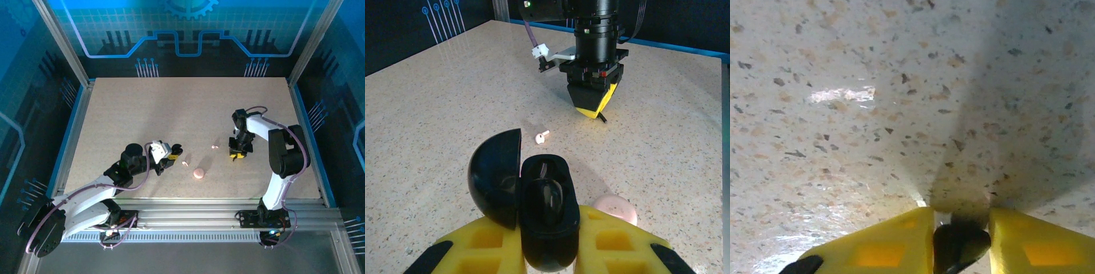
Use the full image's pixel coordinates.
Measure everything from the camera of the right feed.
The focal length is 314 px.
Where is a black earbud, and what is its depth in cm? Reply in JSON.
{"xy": [958, 247], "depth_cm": 9.0}
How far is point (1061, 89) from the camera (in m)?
0.065
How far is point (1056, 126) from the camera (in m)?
0.071
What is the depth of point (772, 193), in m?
0.094
